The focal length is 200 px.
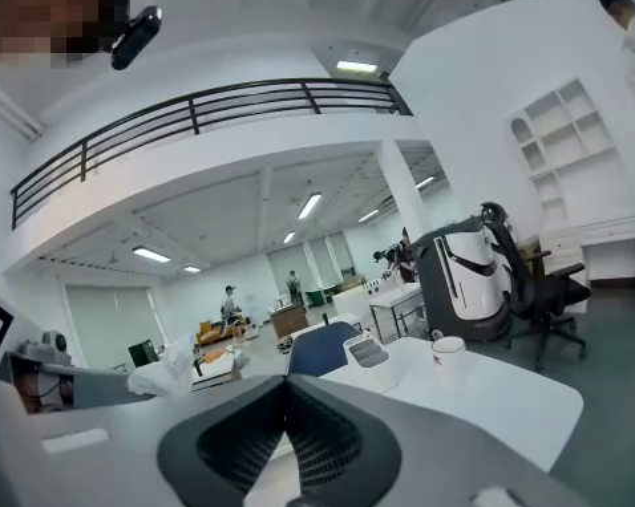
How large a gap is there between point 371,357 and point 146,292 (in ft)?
21.173

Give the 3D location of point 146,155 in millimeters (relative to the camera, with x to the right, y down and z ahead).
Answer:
(-1623, -1025, 1472)

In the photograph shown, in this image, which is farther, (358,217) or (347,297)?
(358,217)

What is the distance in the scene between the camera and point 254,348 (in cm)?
397.8

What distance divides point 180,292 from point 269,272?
2.434 m

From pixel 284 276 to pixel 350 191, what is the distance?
2546 millimetres

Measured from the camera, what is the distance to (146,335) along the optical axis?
152.61 inches

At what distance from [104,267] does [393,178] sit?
544.7 cm

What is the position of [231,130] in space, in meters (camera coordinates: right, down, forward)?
(-0.821, -1.269, 1.772)

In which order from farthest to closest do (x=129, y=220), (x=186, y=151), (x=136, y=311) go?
(x=136, y=311) → (x=129, y=220) → (x=186, y=151)

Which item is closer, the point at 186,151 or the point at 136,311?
the point at 186,151

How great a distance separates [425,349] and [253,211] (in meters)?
3.649

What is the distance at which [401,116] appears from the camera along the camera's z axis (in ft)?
8.342

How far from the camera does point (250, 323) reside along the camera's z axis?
15.652 ft

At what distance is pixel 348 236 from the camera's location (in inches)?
209.41

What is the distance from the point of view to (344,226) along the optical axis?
5.243 meters

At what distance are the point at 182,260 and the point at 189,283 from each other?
24.84 inches

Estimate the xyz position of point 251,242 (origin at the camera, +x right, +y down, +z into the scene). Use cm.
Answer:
(-162.8, -30.4, 482.1)

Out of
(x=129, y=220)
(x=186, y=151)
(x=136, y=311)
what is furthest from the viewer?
(x=136, y=311)

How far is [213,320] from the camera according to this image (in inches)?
177.14

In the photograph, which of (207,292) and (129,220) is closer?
(129,220)

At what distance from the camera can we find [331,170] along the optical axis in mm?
3228

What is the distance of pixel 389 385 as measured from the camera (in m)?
0.442
